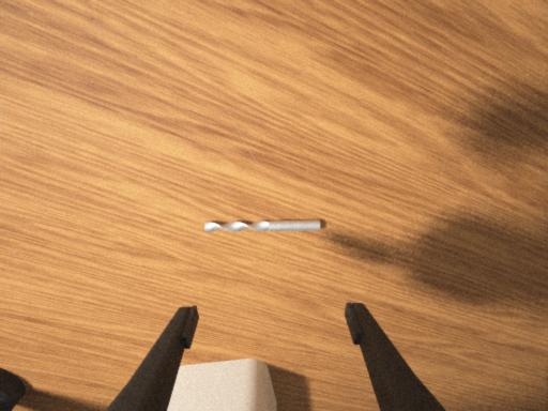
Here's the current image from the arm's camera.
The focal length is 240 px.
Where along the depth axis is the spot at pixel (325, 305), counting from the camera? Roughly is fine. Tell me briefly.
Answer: Somewhere near 252 mm.
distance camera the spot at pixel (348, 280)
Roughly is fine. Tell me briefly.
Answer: 237 mm, roughly.
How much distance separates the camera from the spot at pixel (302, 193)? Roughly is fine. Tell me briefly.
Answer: It's 194 mm away.
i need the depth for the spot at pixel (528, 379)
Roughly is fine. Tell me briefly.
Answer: It's roughly 324 mm from the lens.
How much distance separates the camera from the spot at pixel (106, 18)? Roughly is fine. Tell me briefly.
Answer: 141 mm or so.
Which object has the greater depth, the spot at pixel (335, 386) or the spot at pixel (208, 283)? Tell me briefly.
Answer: Probably the spot at pixel (335, 386).
